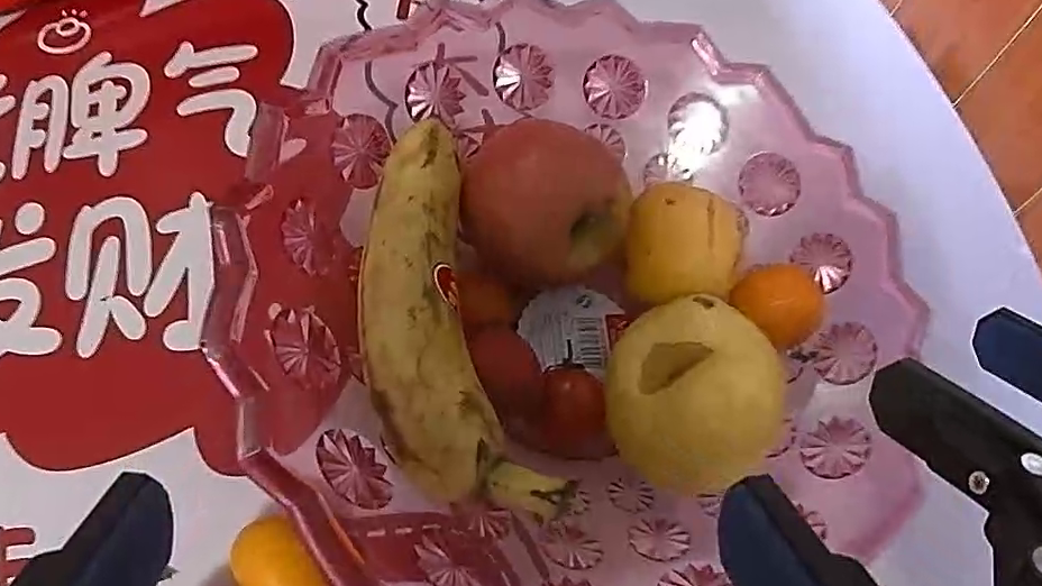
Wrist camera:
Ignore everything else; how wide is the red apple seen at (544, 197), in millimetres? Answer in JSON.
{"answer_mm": 64}
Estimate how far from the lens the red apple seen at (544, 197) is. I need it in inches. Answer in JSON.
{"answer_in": 9.7}
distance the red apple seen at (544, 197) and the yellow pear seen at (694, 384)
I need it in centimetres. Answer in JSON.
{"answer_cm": 8.6}
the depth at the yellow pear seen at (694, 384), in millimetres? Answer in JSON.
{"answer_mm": 217}
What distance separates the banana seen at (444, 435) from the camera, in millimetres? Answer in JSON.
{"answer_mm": 201}
